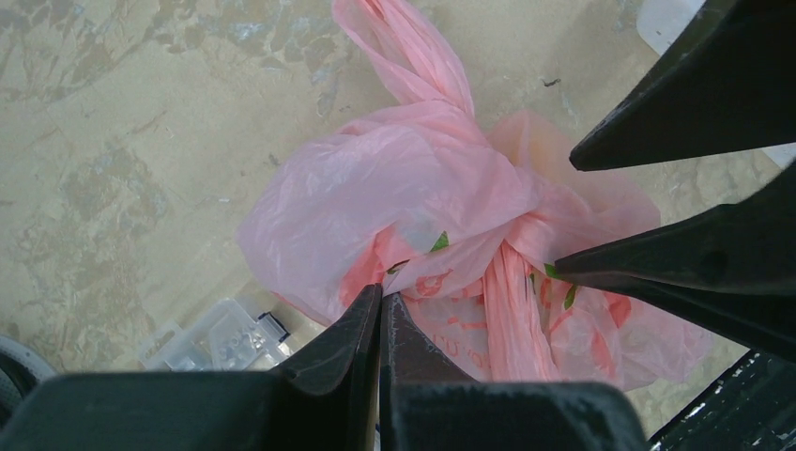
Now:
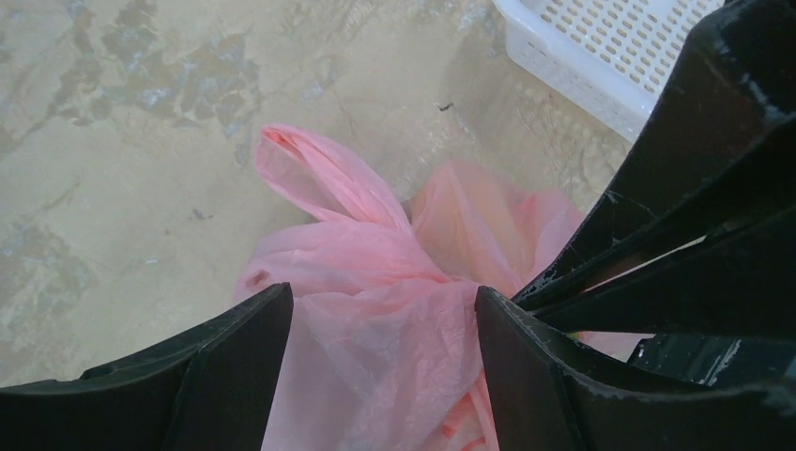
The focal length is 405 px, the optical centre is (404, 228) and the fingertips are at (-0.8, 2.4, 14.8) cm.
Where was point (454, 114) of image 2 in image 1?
[560, 92]
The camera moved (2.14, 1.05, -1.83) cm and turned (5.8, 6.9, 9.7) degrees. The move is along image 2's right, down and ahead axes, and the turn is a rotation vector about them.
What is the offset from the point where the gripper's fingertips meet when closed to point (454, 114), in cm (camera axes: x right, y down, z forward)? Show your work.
Same point in image 1: (560, 92)
Lens distortion: small
Without the rotation = (560, 92) rotated by (-5.8, -6.9, -9.7) degrees = (483, 121)
Disparity in x = 483 - 454 = 29 px
Pixels from centre = 483 - 404 = 79 px
Depth = (focal length × move right - pixels from centre × move ahead) / disparity = (405 × 2.14 - 79 × (-1.83)) / 29 = (866.7 - (-144.57)) / 29 = 1011.27 / 29 = 34.9 cm
Right of the camera = (x - centre x) × depth / focal length = (454 - 404) × 34.9 / 405 = 4.3 cm
Down from the camera = (y - centre y) × depth / focal length = (114 - 228) × 34.9 / 405 = -9.8 cm
From the fingertips = (right, down, depth) - fingertips = (4.3, -9.8, 34.9) - (-0.8, 2.4, 14.8) = (5.1, -12.2, 20.1) cm
Would the fingertips close on that exact spot? no
